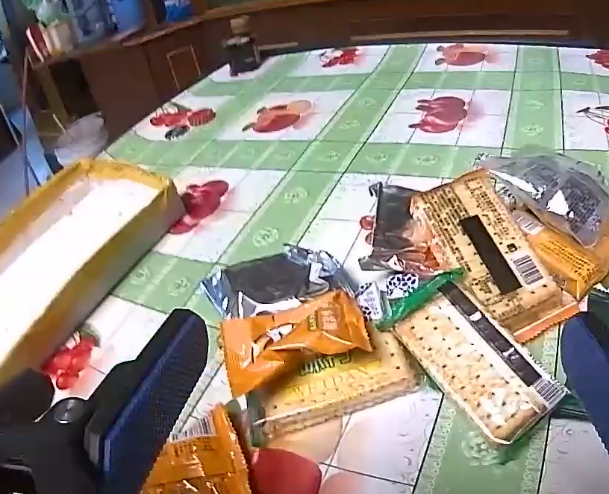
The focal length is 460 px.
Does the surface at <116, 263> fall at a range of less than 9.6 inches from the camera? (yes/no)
No.

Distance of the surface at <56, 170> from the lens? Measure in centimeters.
245.1

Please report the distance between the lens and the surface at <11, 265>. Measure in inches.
17.9

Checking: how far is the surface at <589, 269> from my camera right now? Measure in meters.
0.248

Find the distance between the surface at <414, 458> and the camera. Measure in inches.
8.5

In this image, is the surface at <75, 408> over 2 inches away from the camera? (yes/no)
Yes.

